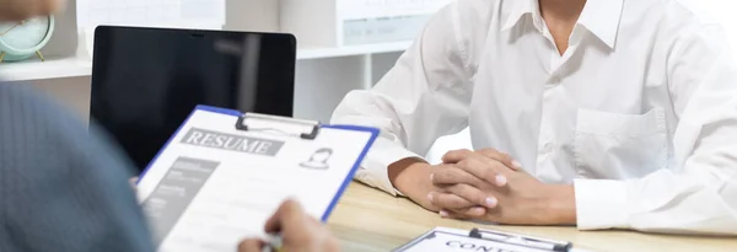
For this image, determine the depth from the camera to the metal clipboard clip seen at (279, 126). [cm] The depth is 162.0 cm.
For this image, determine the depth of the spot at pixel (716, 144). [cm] The depth is 192.2 cm.
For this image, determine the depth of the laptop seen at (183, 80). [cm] The depth is 201.1 cm.
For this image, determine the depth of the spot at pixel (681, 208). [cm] The depth is 187.7 cm.
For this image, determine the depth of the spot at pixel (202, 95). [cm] The depth is 200.4 cm.
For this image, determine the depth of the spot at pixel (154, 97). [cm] The depth is 202.8 cm.
